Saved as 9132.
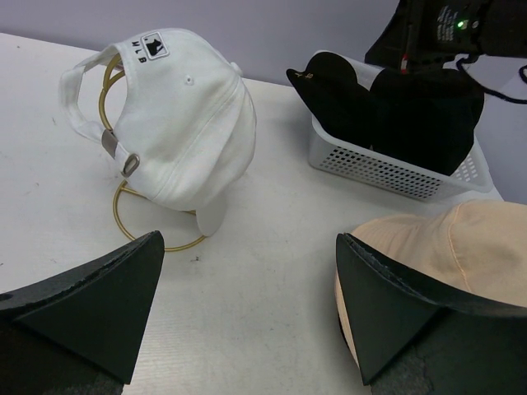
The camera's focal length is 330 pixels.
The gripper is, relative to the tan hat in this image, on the left.
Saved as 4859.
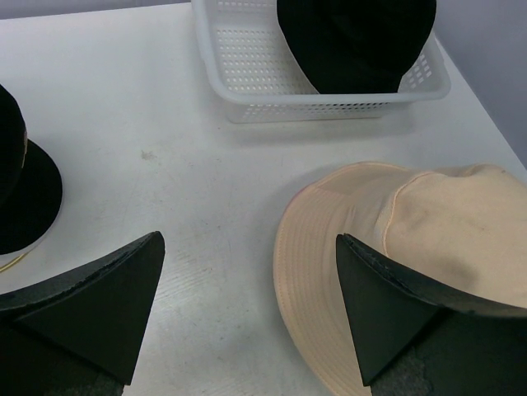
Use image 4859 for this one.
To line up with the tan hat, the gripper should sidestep right.
